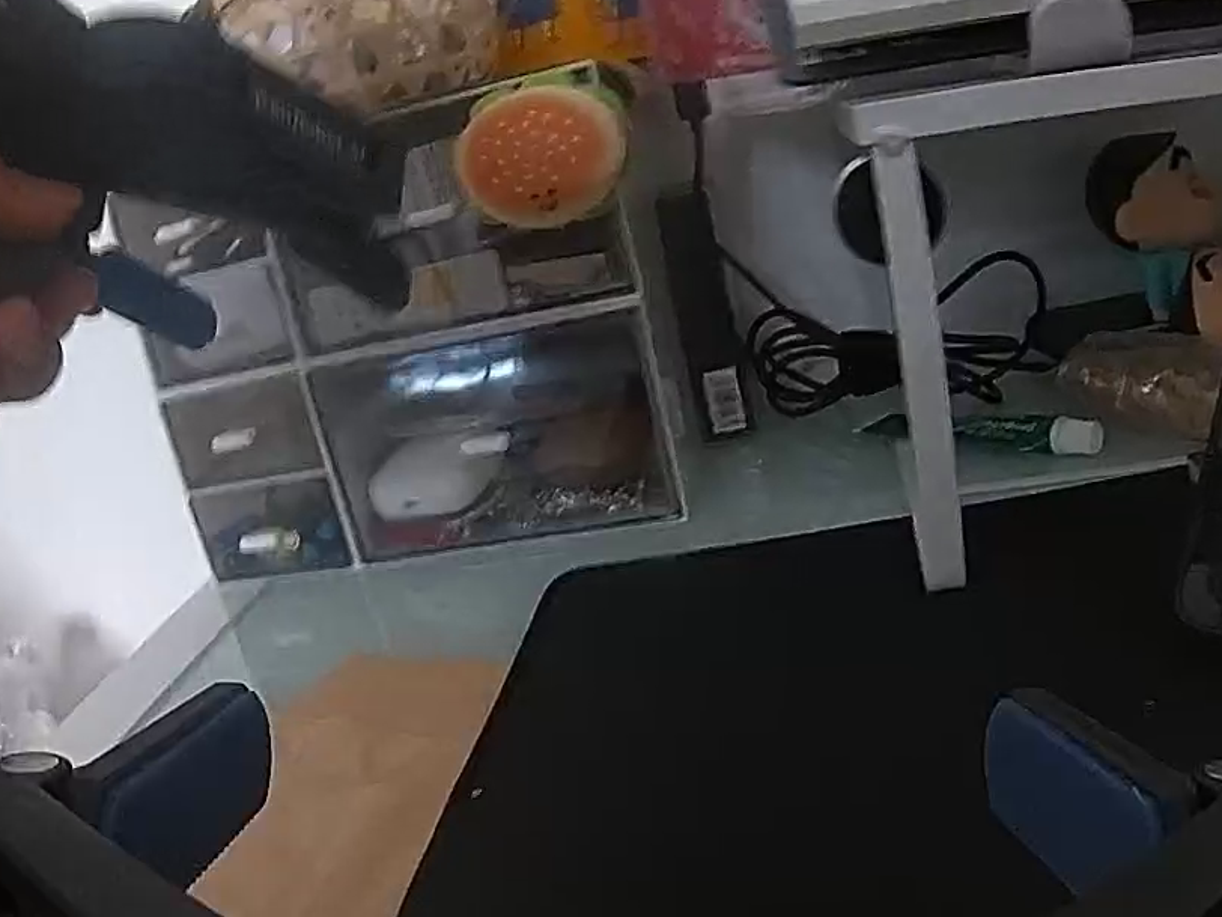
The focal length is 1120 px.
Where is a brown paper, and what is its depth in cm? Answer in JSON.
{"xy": [370, 749], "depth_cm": 32.1}
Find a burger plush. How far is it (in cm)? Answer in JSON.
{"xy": [539, 158], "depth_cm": 38.3}
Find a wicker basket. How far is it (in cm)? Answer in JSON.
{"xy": [370, 8], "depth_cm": 38.0}
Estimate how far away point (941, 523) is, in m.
0.33
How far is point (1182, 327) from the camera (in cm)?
45.1
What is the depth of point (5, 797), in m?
0.08
